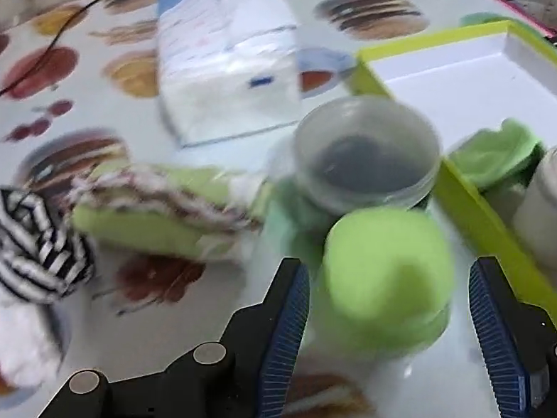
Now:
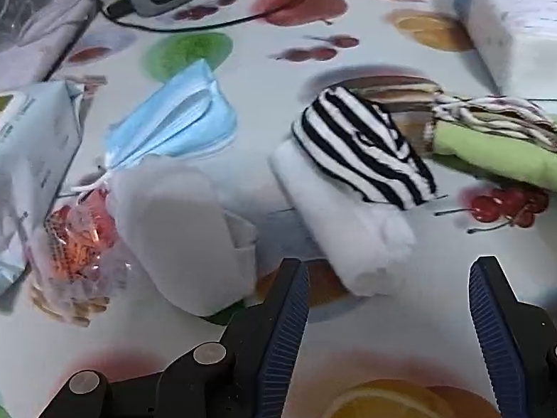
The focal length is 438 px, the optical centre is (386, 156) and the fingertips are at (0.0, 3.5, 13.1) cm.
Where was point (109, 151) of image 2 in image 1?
out of view
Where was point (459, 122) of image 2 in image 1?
[85, 206]
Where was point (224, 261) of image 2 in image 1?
out of view
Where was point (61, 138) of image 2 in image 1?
out of view
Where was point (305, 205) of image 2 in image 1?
out of view
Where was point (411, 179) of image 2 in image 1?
[38, 277]
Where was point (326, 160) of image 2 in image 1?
out of view
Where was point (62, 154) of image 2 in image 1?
out of view
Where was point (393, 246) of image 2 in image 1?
[38, 341]
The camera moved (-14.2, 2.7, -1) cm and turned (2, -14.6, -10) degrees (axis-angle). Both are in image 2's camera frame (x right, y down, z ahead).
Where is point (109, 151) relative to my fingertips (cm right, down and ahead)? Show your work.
Same point in image 1: out of view, so can't triangulate
Depth by eye ≈ 23.0 cm
Right of the camera ≈ -17.0 cm
Down from the camera ≈ -0.3 cm
From the fingertips = (right, down, depth) - fingertips = (-17.0, -0.3, 23.0) - (0.0, 3.5, 13.1) = (-17.0, -3.8, 9.9) cm
If I closed now, would that point be between the fingertips? no
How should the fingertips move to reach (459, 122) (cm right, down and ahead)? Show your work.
Same point in image 1: (85, 206)
Lens distortion: too large to triangulate
Depth by eye ≈ 22.7 cm
Right of the camera = (x - centre x) × depth / focal length = (459 - 386) × 22.7 / 438 = 3.8 cm
Down from the camera = (y - centre y) × depth / focal length = (122 - 156) × 22.7 / 438 = -1.8 cm
From the fingertips = (right, down, depth) - fingertips = (3.8, -1.8, 22.7) - (0.0, 3.5, 13.1) = (3.8, -5.3, 9.6) cm
If I closed now, would that point be between the fingertips? no
